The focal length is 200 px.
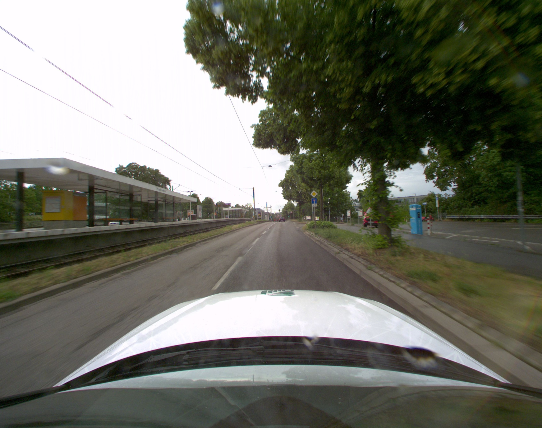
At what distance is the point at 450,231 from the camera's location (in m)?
15.8

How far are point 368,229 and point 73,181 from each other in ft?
49.6

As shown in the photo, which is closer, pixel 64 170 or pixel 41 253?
pixel 41 253

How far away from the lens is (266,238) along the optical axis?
12.6 metres

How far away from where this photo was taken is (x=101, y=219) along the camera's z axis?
12995 mm

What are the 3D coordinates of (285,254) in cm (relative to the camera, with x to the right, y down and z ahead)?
(39, 154, 762)

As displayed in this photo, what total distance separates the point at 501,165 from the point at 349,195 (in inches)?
1924

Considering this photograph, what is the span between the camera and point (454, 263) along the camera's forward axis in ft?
16.9

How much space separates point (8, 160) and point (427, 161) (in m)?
17.6

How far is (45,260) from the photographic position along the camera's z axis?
7176 mm

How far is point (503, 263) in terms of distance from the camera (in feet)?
16.7

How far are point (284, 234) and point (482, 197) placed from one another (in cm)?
2442

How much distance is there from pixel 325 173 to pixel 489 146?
9704 millimetres

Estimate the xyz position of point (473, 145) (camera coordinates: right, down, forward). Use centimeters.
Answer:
(687, -230, 702)

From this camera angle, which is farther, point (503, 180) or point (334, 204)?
point (334, 204)

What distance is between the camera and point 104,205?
13813 millimetres

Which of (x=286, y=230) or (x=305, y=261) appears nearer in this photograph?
(x=305, y=261)

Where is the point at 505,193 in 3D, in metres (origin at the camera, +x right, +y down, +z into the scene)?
(22.46, -1.83, 19.75)

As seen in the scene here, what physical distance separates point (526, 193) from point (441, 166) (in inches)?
301

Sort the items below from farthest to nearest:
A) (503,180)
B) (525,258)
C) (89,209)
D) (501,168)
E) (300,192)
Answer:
(300,192) > (503,180) > (501,168) > (89,209) > (525,258)

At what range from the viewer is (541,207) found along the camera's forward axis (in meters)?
17.3

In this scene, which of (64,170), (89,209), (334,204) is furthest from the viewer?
(334,204)

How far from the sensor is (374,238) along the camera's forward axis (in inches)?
266
